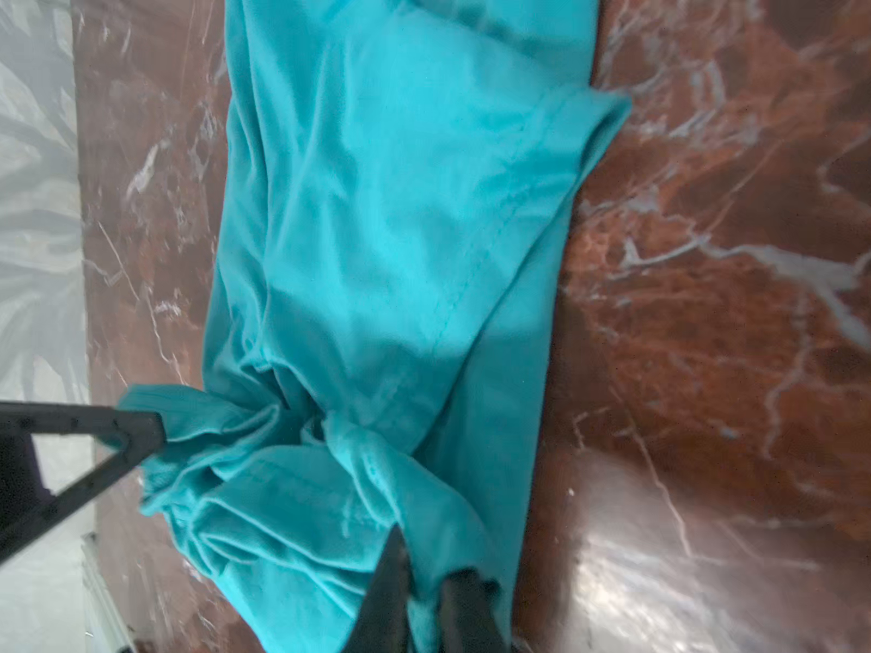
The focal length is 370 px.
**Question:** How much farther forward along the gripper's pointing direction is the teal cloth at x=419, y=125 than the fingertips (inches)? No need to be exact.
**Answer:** 3in

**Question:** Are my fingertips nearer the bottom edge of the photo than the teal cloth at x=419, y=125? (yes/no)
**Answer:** yes

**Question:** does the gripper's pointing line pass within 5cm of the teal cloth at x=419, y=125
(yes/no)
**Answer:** no

